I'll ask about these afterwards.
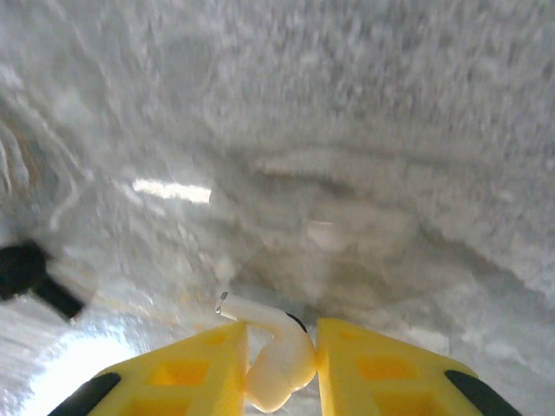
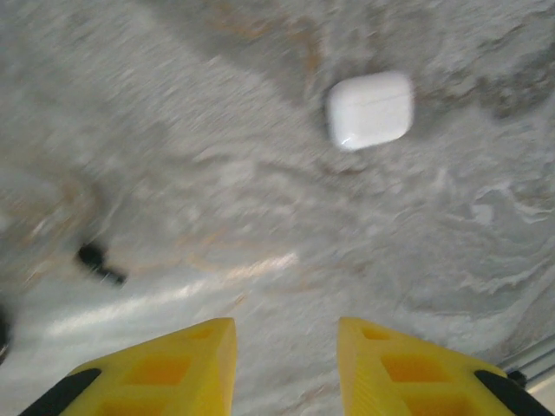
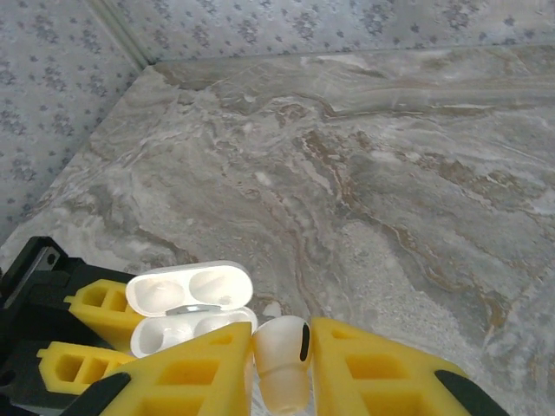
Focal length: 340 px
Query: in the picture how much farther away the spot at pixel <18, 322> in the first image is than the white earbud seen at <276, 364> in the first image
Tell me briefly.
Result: It's 36 mm farther away.
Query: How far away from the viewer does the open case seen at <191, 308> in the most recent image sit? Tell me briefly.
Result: The depth is 155 mm.
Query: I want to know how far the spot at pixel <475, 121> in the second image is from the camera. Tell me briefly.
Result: Estimated at 275 mm.
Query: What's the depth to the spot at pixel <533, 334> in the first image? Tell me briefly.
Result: Close to 88 mm.
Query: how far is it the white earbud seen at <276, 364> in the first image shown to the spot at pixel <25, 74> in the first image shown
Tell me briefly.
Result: About 88 mm.
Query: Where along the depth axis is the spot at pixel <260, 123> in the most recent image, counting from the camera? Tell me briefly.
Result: 517 mm or so.
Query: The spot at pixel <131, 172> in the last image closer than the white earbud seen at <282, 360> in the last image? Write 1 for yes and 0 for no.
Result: 0
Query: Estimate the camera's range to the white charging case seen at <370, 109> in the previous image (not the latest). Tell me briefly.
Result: 210 mm or so.
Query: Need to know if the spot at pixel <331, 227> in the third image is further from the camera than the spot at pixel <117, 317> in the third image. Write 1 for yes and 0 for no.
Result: 1
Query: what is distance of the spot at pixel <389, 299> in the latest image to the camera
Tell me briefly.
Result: 315 mm, roughly.
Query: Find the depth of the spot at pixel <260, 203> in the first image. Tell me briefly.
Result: It's about 79 mm away.
